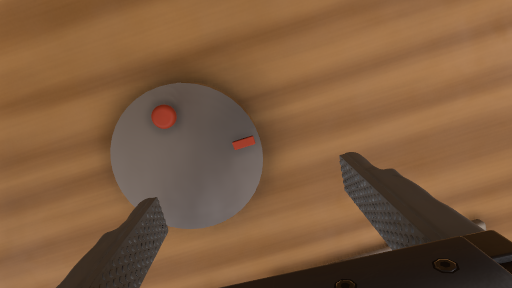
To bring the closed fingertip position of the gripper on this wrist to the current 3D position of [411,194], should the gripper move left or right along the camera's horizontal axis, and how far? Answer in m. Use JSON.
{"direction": "right", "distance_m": 0.061}

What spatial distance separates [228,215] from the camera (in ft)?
0.962

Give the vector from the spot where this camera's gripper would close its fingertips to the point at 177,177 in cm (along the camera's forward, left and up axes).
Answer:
(10.0, 7.1, -0.1)

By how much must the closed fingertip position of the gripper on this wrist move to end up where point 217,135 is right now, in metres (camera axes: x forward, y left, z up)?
(0.092, 0.032, 0.038)

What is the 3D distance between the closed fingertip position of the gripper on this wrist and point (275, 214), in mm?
143

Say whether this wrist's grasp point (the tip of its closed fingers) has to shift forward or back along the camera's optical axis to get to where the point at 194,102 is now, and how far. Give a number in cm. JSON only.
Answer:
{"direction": "forward", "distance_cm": 8.4}

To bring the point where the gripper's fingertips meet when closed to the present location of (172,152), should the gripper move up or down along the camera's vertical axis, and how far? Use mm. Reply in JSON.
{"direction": "up", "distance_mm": 22}

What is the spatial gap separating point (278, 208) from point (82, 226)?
0.206 metres

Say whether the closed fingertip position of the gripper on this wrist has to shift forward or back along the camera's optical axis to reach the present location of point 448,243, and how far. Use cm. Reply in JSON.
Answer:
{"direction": "back", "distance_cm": 11.5}

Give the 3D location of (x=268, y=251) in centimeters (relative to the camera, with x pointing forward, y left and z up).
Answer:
(32.8, -1.4, -11.6)

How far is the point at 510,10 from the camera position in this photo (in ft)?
0.902

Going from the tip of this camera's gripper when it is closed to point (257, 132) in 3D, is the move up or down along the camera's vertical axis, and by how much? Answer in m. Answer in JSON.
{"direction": "up", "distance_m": 0.041}

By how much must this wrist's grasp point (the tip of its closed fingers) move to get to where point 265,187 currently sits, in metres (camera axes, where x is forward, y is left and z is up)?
(0.127, -0.012, -0.014)

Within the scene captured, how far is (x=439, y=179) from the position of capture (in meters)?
0.312

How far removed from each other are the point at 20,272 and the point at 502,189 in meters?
0.520

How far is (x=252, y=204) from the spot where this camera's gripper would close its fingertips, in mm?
136

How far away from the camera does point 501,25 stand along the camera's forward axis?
0.911ft

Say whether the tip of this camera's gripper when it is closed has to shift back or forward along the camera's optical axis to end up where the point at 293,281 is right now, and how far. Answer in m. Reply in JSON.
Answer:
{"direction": "back", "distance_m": 0.115}

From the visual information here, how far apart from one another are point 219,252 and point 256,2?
0.253m

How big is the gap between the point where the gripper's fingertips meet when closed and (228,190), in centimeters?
10.8
